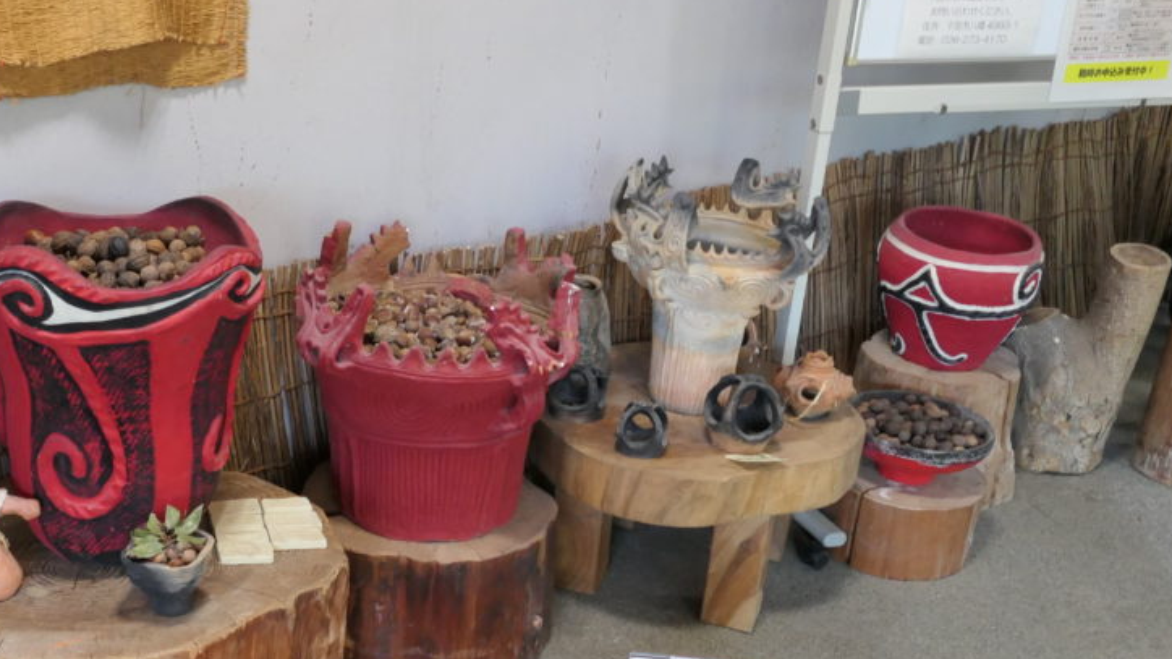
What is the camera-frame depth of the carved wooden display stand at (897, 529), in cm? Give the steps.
Opposite edges: (825, 511), (982, 511)
Physical size across the view: about 30.2 cm
Apparent size = 982 - 825 = 157 px
Focal length: about 1460 px
Depth = focal length * physical size / apparent size = 1460 * 30.2 / 157 = 280.8 cm
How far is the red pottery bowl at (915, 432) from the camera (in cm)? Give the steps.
Opposite edges: (863, 442), (994, 442)
Physical size across the view: about 25.3 cm
Apparent size = 994 - 863 = 131 px
Depth = focal length * physical size / apparent size = 1460 * 25.3 / 131 = 282.0 cm
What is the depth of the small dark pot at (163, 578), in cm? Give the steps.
Opposite edges: (123, 560), (211, 560)
Physical size across the view: about 11.4 cm
Apparent size = 211 - 123 = 88 px
Depth = focal length * physical size / apparent size = 1460 * 11.4 / 88 = 189.1 cm
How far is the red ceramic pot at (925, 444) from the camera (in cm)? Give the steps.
Opposite edges: (864, 441), (994, 440)
Physical size across the view: about 25.2 cm
Apparent size = sqrt((994 - 864)^2 + (441 - 440)^2) = 130 px
Depth = focal length * physical size / apparent size = 1460 * 25.2 / 130 = 283.0 cm
